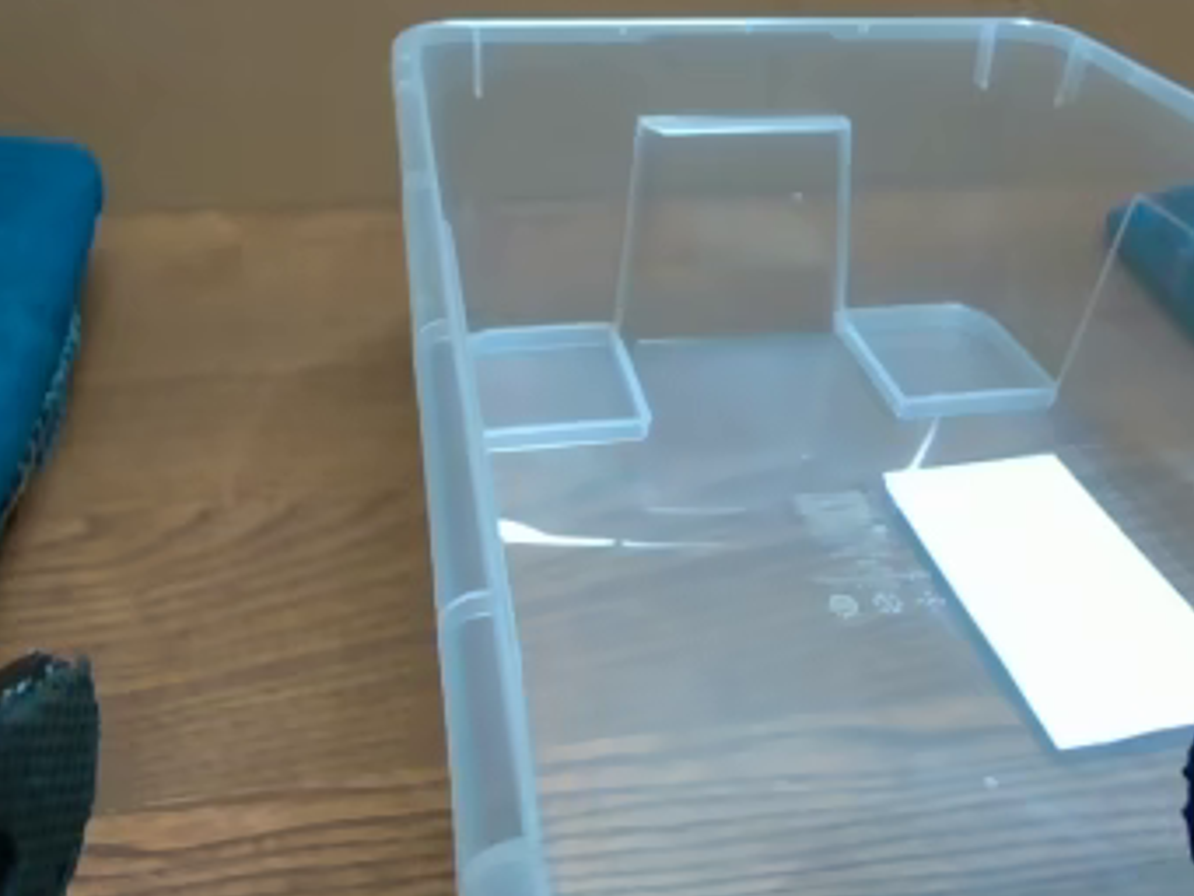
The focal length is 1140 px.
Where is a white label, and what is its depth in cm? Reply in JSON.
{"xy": [1111, 656], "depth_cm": 34.0}
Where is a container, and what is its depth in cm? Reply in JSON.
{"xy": [824, 253], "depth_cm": 48.7}
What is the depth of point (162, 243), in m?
0.554
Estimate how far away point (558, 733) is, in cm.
30.7
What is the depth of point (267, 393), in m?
0.445
